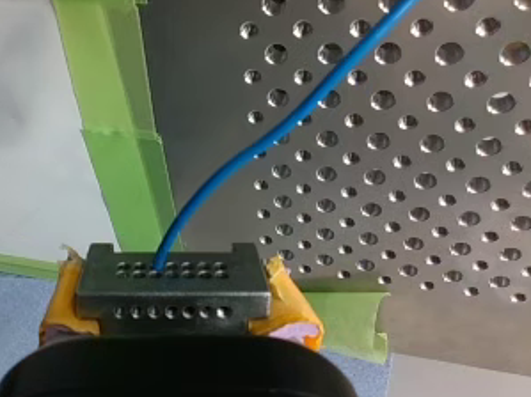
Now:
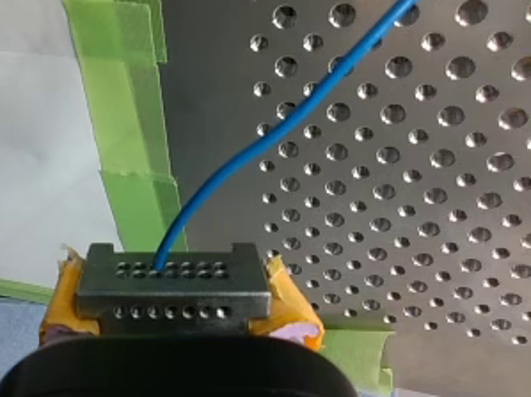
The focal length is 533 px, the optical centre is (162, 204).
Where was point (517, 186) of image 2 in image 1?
[518, 130]
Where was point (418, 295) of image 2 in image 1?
[413, 252]
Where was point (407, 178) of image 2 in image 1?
[403, 125]
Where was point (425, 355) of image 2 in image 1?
[421, 317]
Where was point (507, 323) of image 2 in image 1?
[505, 280]
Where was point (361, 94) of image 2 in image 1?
[354, 33]
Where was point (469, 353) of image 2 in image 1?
[466, 313]
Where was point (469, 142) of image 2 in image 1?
[468, 82]
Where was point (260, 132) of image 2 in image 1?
[247, 79]
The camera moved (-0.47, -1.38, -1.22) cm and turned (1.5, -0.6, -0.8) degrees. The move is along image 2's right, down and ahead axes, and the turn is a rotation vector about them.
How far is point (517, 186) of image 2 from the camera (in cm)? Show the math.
Same point in image 1: (518, 130)
Lens distortion: small
Without the rotation = (518, 130) rotated by (-1.5, 0.6, 0.8) degrees = (526, 149)
Disparity in y = 149 - 186 = -37 px
Pixels from centre = 149 - 204 = -55 px
Depth = (focal length * move down - pixels from centre * move ahead) / disparity = (533 * (-1.38) - (-55) * (-1.22)) / (-37) = (-735.54 - 67.1) / (-37) = -802.64 / (-37) = 21.7 cm
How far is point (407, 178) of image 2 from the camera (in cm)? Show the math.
Same point in image 1: (403, 125)
Lens distortion: small
Without the rotation = (403, 125) rotated by (-1.5, 0.6, 0.8) degrees = (410, 142)
Disparity in y = 142 - 178 = -36 px
Pixels from centre = 142 - 204 = -62 px
Depth = (focal length * move down - pixels from centre * move ahead) / disparity = (533 * (-1.38) - (-62) * (-1.22)) / (-36) = (-735.54 - 75.64) / (-36) = -811.18 / (-36) = 22.5 cm
